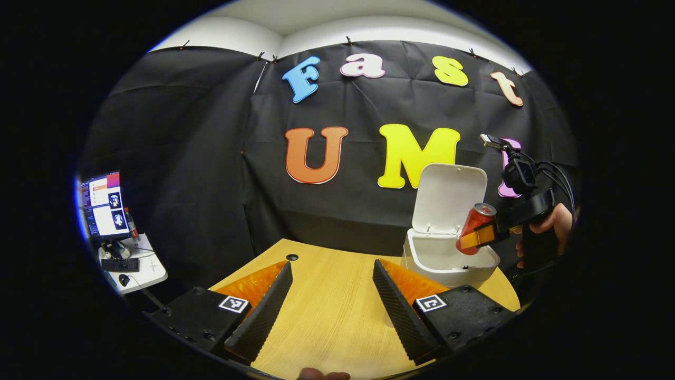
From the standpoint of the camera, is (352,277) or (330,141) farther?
(330,141)

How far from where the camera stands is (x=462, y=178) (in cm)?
30.0

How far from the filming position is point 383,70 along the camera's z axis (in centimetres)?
57.4

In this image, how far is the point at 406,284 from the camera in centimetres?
9.6

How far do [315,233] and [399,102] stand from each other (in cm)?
74.4

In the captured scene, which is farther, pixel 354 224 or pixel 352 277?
pixel 354 224

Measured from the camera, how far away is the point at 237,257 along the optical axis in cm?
70.1

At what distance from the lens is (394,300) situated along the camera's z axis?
0.277 ft

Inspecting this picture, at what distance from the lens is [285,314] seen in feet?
1.03

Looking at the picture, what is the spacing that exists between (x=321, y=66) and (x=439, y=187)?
0.86 metres

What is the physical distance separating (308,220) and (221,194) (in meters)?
0.43

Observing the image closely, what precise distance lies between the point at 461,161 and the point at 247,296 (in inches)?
29.84

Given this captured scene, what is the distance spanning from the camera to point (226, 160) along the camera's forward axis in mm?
659

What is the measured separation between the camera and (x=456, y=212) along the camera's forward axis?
0.33 m

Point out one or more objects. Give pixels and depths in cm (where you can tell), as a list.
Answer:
- white desktop bin [448, 258]: 36.3 cm
- monitor [100, 203]
- red pop can [476, 224]
- wooden table [327, 296]: 40.3 cm

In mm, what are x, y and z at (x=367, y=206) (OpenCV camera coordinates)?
(124, 61, 657)

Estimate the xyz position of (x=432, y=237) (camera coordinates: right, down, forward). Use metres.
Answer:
(0.237, 0.124, 0.352)

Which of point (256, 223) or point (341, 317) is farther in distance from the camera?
point (256, 223)
